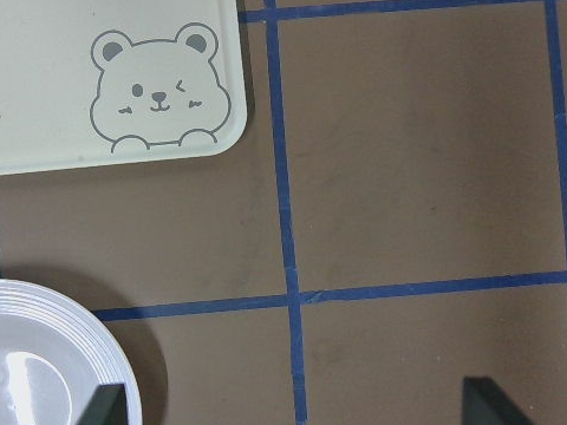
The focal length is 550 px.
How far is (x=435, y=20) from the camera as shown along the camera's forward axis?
1.508 ft

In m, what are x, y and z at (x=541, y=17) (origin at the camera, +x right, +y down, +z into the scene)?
(0.218, -0.165, 0.465)

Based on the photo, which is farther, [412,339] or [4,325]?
[412,339]

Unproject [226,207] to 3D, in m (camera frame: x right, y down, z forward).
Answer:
(-0.048, -0.004, 0.454)

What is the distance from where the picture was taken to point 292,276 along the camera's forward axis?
18.13 inches

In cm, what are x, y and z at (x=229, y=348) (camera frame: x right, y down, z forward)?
(-4.5, 11.4, 45.9)

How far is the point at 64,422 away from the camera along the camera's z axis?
447mm

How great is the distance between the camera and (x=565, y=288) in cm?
47.7

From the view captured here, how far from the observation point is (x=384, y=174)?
0.462m

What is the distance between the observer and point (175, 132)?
0.446m

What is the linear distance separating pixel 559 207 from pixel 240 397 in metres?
0.313

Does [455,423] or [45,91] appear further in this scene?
[455,423]

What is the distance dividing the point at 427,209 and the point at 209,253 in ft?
0.610

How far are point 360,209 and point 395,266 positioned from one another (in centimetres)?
5.6

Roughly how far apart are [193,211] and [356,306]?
6.21 inches

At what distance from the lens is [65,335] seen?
425mm

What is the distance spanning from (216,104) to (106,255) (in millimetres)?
155

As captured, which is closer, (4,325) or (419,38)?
(4,325)

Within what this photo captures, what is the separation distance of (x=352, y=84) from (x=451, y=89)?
0.084 metres

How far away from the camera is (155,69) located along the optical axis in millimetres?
443

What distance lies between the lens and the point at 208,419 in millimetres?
460
